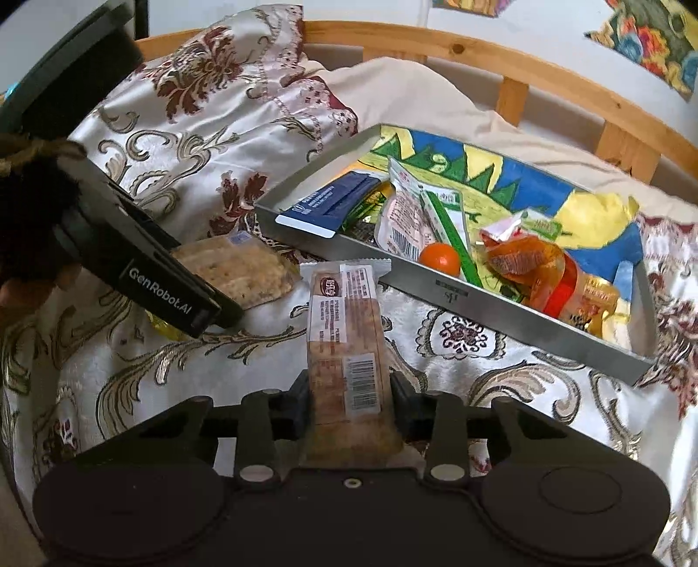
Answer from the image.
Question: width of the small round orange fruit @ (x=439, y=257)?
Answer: Approx. 2.9 centimetres.

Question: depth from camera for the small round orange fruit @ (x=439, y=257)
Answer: Approx. 22.4 centimetres.

